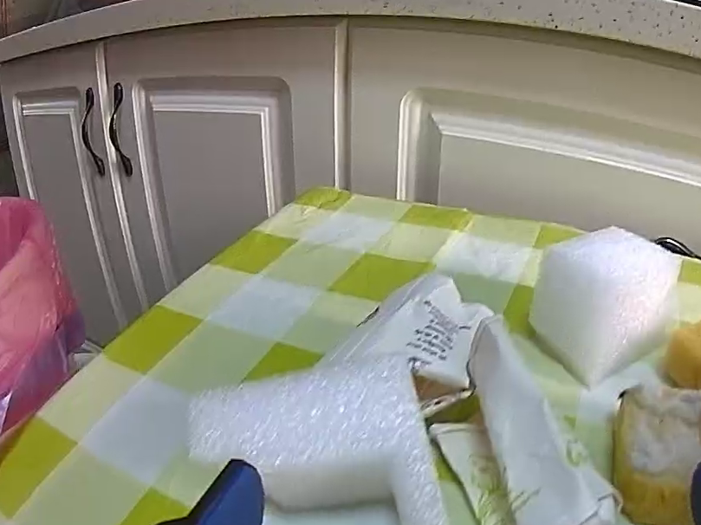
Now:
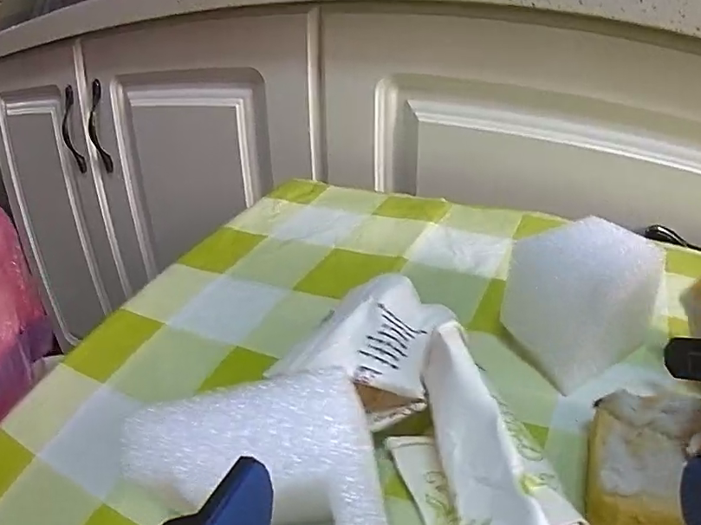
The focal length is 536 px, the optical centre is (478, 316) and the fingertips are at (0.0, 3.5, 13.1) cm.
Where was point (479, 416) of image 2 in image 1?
[528, 399]
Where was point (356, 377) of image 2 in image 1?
[410, 365]
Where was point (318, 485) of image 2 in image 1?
[382, 460]
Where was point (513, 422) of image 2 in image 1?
[552, 407]
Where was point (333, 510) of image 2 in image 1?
[394, 485]
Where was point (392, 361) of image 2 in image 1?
[440, 353]
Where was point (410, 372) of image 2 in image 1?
[457, 362]
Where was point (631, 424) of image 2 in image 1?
[654, 412]
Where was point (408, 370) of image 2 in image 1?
[455, 361]
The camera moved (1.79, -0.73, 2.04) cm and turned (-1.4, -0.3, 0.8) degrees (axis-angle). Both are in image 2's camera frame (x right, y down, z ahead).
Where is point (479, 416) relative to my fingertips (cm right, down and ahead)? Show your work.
In image 1: (528, 399)
Lens distortion: small
With the camera's turn undone = (528, 399) rotated by (1.4, 0.3, -0.8) degrees = (532, 385)
Parallax in x = 532 − 479 = 53 px
Pixels from centre = 532 − 478 = 54 px
Depth = (focal length × move right − pixels from centre × move ahead) / parallax = (536 × 1.79 − 54 × 2.04) / 53 = (959.44 − 110.16) / 53 = 849.28 / 53 = 16.0 cm
Right of the camera = (x − centre x) × depth / focal length = (479 − 478) × 16.0 / 536 = 0.0 cm
Down from the camera = (y − centre y) × depth / focal length = (416 − 316) × 16.0 / 536 = 3.0 cm
Offset = (right, down, depth) − fingertips = (0.0, 3.0, 16.0) − (0.0, 3.5, 13.1) = (0.0, -0.5, 2.9) cm
Would closing now pinch that exact spot? no
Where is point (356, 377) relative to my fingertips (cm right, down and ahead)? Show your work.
In image 1: (410, 365)
Lens distortion: small
With the camera's turn undone = (410, 365) rotated by (1.4, 0.3, -0.8) degrees = (414, 353)
Parallax in x = 414 − 356 = 58 px
Pixels from centre = 414 − 478 = -64 px
Depth = (focal length × move right − pixels from centre × move ahead) / parallax = (536 × 1.79 − (-64) × 2.04) / 58 = (959.44 − (-130.56)) / 58 = 1090 / 58 = 18.8 cm
Right of the camera = (x − centre x) × depth / focal length = (356 − 478) × 18.8 / 536 = -4.3 cm
Down from the camera = (y − centre y) × depth / focal length = (377 − 316) × 18.8 / 536 = 2.1 cm
Offset = (right, down, depth) − fingertips = (-4.3, 2.1, 18.8) − (0.0, 3.5, 13.1) = (-4.3, -1.4, 5.7) cm
Would closing now pinch that exact spot? no
